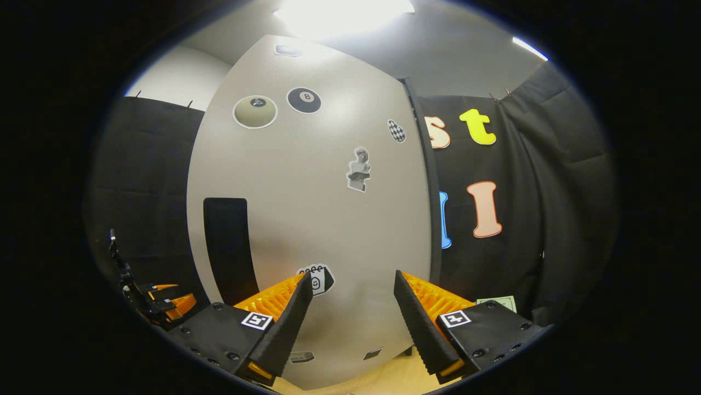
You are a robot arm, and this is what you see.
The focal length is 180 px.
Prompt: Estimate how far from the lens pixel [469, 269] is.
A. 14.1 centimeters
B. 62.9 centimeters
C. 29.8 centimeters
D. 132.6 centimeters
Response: B

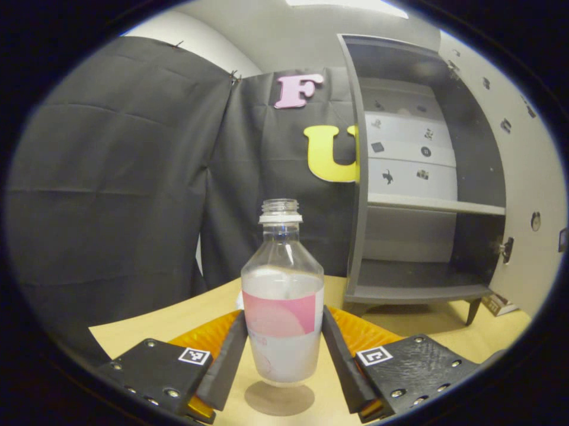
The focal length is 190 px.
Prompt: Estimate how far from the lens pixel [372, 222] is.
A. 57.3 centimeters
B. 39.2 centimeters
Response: A

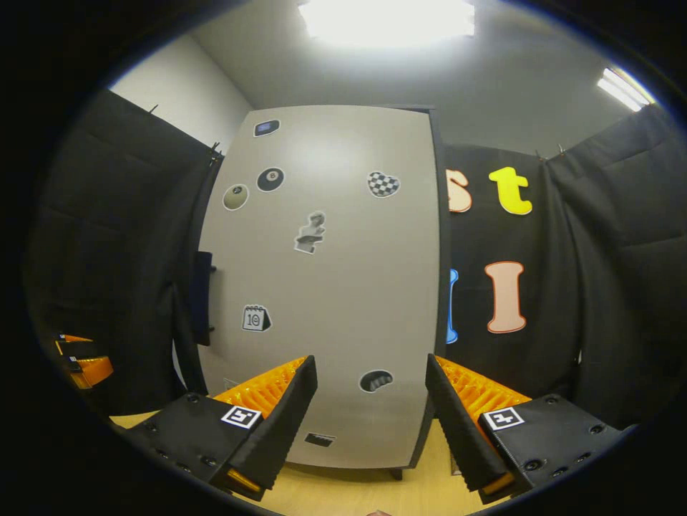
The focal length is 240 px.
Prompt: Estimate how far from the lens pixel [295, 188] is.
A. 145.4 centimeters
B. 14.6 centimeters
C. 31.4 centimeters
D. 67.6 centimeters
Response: C

